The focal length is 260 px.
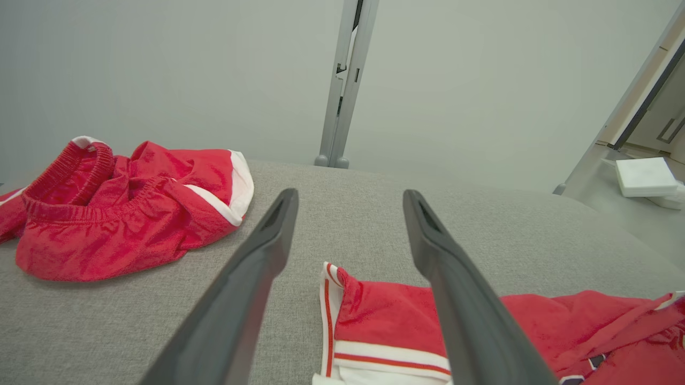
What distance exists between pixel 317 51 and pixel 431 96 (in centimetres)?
34.7

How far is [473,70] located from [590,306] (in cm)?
66.8

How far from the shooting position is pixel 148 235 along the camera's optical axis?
0.734ft

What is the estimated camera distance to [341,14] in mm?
614

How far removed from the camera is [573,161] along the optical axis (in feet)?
3.243

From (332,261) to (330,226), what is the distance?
0.179 ft

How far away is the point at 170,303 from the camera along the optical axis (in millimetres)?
208

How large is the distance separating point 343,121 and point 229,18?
367 mm

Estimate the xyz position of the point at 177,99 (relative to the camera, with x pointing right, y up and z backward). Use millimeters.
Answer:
(-414, 214, -647)

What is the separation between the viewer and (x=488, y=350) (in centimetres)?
5.3

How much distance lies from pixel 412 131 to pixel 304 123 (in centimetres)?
33.1

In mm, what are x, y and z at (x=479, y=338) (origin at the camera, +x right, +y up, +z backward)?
(30, -34, -55)

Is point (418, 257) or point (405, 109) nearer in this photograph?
point (418, 257)

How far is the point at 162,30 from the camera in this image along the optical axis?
56.7 centimetres

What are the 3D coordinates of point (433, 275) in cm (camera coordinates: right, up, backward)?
(2.7, -2.7, -7.7)

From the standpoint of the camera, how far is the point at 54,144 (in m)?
0.644

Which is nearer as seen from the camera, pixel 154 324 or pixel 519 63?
pixel 154 324

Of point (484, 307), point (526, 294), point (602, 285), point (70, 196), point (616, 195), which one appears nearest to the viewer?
point (484, 307)

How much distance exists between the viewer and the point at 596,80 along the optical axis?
815 mm

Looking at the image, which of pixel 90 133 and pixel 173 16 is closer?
pixel 173 16

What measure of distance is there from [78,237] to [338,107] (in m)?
0.627

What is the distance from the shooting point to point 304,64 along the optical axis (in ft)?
2.160

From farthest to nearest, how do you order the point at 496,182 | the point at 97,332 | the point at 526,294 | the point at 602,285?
the point at 496,182 > the point at 602,285 > the point at 526,294 > the point at 97,332
